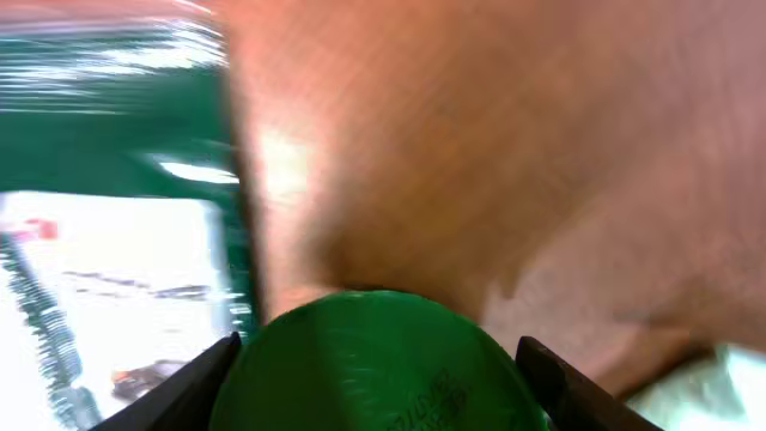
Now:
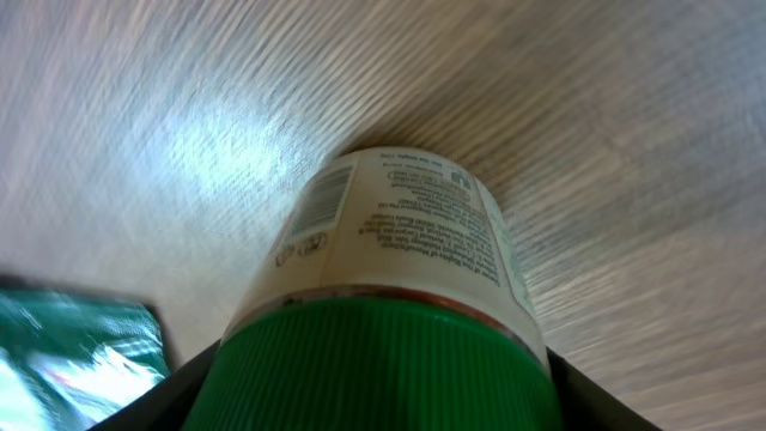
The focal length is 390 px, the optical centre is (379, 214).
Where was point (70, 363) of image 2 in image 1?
[82, 196]
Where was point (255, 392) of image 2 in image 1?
on the gripper
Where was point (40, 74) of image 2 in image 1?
out of view
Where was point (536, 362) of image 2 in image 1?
on the gripper
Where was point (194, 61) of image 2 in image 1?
out of view
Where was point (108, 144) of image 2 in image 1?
out of view
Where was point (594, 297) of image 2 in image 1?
out of view
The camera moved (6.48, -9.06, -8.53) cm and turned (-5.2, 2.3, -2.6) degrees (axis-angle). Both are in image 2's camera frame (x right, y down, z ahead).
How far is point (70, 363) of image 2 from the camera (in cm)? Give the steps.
Same point in image 1: (82, 196)
Lens distortion: small
Without the rotation = (82, 196) rotated by (5.2, -2.3, 2.6) degrees = (55, 145)
Parallax in y = 145 - 363 = -218 px
Pixels from centre = 145 - 214 = -69 px
Depth = (focal length * move down - pixels from centre * move ahead) / parallax = (390 * (-9.06) - (-69) * (-8.53)) / (-218) = (-3533.4 - 588.57) / (-218) = -4121.97 / (-218) = 18.9 cm
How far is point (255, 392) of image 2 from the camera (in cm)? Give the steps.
Same point in image 1: it moves with the camera, so can't triangulate
Estimated depth ≈ 5.5 cm
